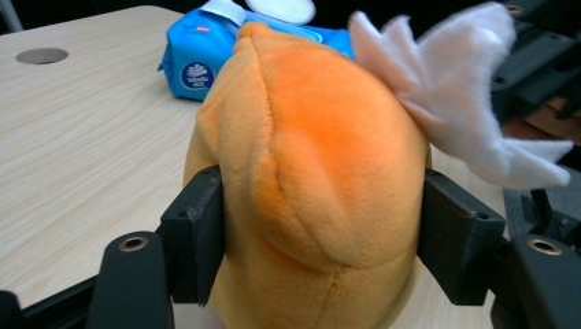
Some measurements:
Q: Based on this photo, what's the distance between the wipes pack at (195,58) and the plush at (308,170)?
A: approximately 257 mm
Q: Tell me: the plush at (308,170) or the wipes pack at (195,58), which is nearer the camera?
A: the plush
Q: Check whether the distance from the camera to the surface at (348,250) is below 44 mm.
A: no
Q: Estimate how far from the lens the surface at (225,114) is.
A: approximately 85 mm
Q: Estimate the camera's range to the surface at (195,284).
A: approximately 70 mm
Q: From the camera's viewpoint, is the surface at (280,104) closer in than the surface at (54,261)?
A: yes
Q: Less than 45 mm from the camera: is that where the surface at (522,114) is?
A: no
